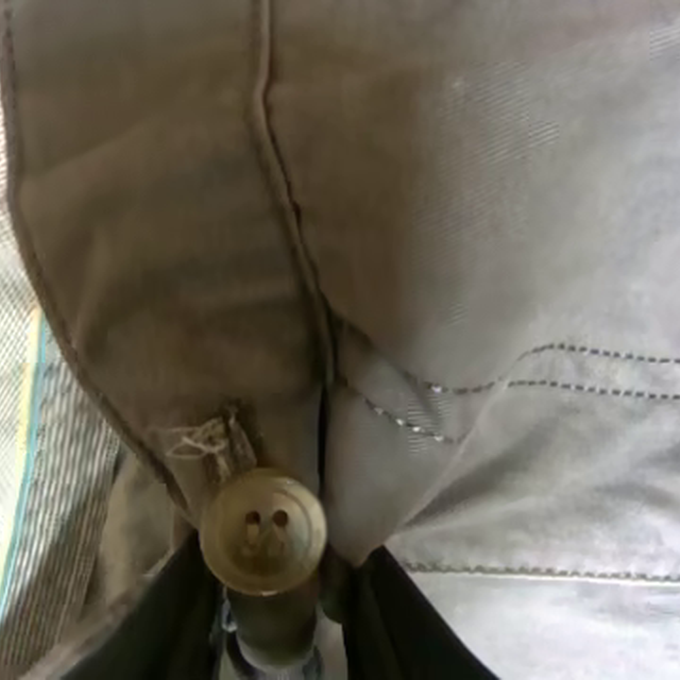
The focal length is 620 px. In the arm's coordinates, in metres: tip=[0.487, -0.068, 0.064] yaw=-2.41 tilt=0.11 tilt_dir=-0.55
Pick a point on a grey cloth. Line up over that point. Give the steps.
Grey cloth: pixel (499, 218)
Going straight down, the gripper lands at: (294, 411)
Error right in the image ≈ 0.047 m
Error up in the image ≈ 0.043 m
Image right, in the arm's axes = (cos(yaw), sin(yaw)) = (cos(-2.41), sin(-2.41)) = (-0.744, -0.668)
Image up, in the arm's axes = (-sin(yaw), cos(yaw)) = (0.668, -0.744)
Move = error right × image right + error up × image up = 0.047 × (-0.744, -0.668) + 0.043 × (0.668, -0.744) = (-0.006, -0.063) m
New position = tip + move = (0.487, -0.068) + (-0.006, -0.063) = (0.481, -0.131) m
Distance to move = √((-0.006)² + (-0.063)²) = 0.063 m
Already lined up (within 0.02 m)? 0.063 ≥ 0.02, so no
